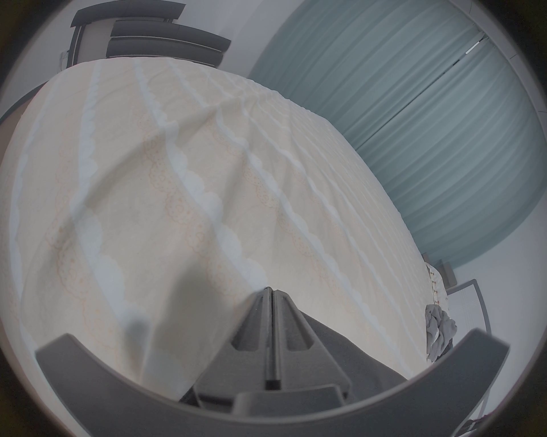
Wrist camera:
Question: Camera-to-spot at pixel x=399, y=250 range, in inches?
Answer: 14.9

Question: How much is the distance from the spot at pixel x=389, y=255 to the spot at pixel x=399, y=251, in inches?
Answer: 5.6

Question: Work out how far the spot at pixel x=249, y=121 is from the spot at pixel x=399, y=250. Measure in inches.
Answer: 21.4

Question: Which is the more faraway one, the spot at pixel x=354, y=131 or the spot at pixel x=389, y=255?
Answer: spot at pixel x=354, y=131

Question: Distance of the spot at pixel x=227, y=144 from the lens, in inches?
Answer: 5.6

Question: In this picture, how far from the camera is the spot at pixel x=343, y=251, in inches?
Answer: 6.8

